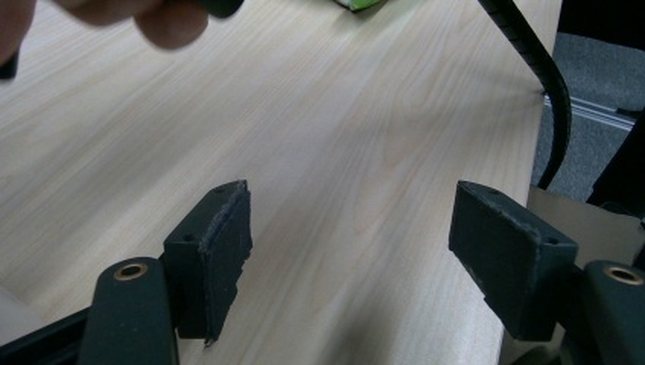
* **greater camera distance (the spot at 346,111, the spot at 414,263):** the spot at 346,111
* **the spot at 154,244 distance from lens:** 15 cm
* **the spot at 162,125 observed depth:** 19 cm
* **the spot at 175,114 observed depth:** 19 cm
